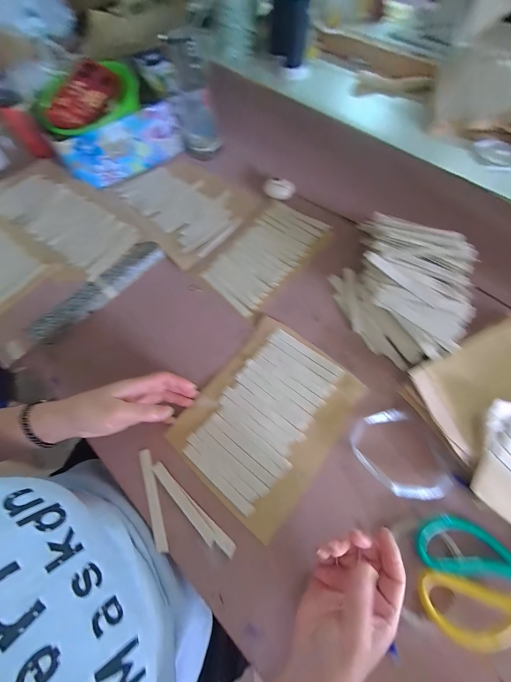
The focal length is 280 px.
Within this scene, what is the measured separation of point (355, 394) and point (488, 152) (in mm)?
445

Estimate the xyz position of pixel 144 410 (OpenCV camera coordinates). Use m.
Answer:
(-0.124, 0.077, 0.310)

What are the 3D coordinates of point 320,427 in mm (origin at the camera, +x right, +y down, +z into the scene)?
(87, 115, 369)

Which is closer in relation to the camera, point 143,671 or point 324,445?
point 143,671

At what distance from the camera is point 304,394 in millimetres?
390

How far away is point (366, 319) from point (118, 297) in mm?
407

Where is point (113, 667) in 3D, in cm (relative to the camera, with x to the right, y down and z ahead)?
(-10.1, 23.1, 19.6)

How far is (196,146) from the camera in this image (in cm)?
60.1

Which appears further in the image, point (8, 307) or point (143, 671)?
point (8, 307)

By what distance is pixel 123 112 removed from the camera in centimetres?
52.3

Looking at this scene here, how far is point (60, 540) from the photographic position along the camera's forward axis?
23.3 centimetres

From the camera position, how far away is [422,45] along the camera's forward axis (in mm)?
571

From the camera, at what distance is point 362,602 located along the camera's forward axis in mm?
223

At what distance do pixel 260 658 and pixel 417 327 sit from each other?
0.42 meters

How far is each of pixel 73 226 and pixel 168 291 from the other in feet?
0.73

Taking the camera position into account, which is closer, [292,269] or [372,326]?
[372,326]

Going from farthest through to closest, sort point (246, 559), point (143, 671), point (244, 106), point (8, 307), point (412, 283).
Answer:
point (244, 106) > point (8, 307) > point (412, 283) > point (246, 559) > point (143, 671)

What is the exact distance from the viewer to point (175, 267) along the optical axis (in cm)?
49.2

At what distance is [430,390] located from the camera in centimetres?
35.3

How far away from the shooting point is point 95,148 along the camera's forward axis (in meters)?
0.53

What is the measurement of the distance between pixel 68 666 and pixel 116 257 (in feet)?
1.57

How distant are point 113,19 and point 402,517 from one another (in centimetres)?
128.8

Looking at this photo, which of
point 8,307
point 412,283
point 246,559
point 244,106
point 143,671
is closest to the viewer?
point 143,671
